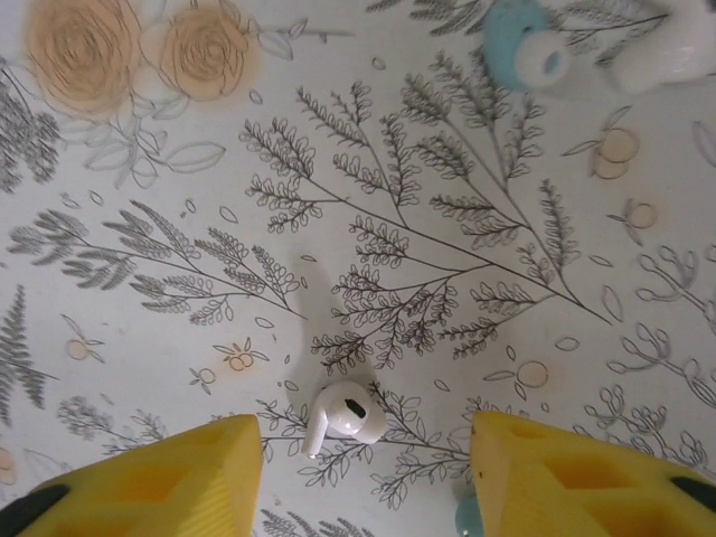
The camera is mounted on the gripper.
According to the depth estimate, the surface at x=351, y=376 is 14.4 centimeters from the camera.
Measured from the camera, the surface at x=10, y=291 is 16.0 centimeters away.
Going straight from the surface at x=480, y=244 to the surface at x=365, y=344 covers 4.8 centimeters.
